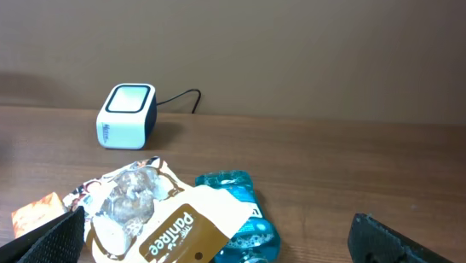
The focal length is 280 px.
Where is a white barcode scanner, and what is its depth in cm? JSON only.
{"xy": [127, 116], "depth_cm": 48.4}
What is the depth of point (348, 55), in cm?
54.3
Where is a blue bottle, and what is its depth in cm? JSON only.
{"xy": [251, 248], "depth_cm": 27.0}
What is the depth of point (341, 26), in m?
0.522
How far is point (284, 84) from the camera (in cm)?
58.6
